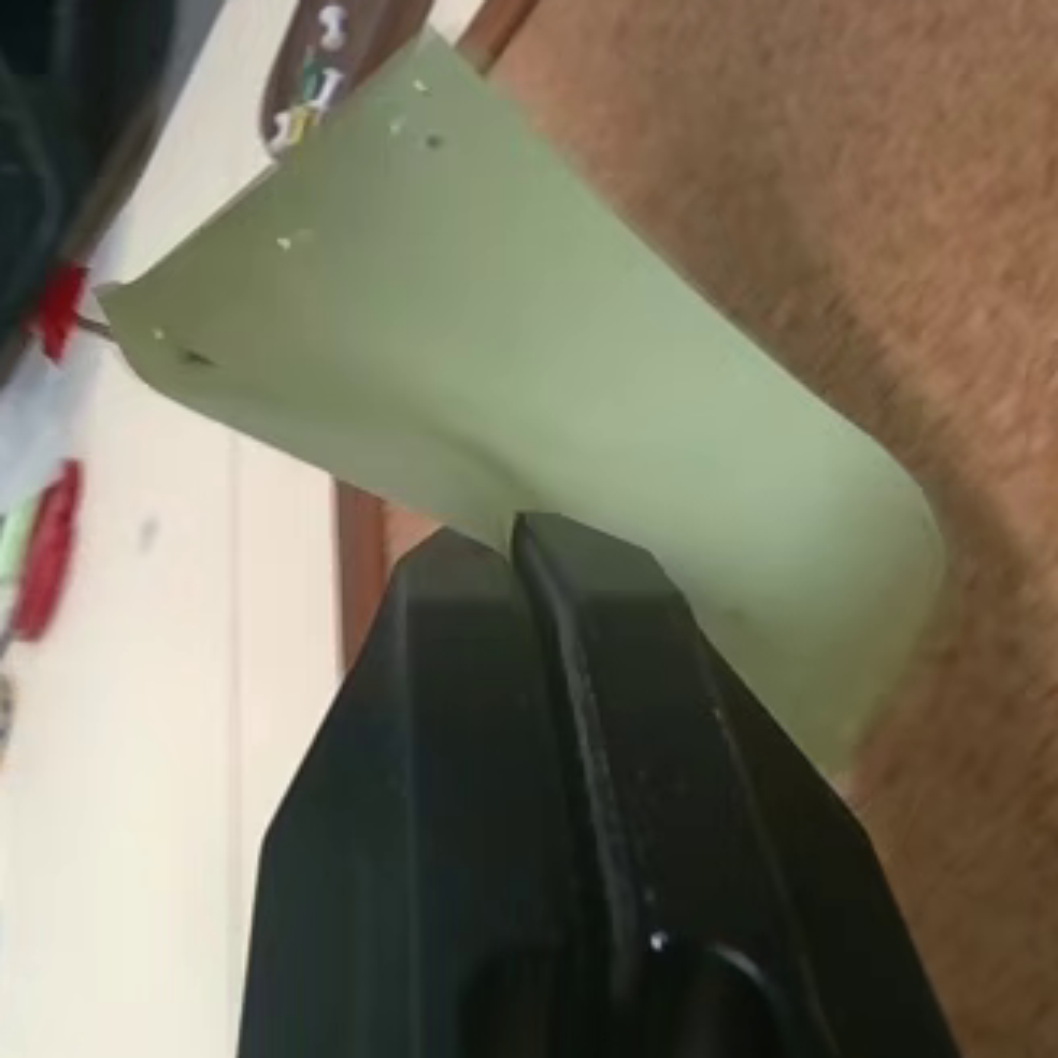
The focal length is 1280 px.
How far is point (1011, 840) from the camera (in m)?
0.12
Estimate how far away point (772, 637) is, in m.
0.12
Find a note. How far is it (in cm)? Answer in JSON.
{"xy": [504, 356], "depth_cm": 12.5}
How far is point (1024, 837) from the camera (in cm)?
11.8
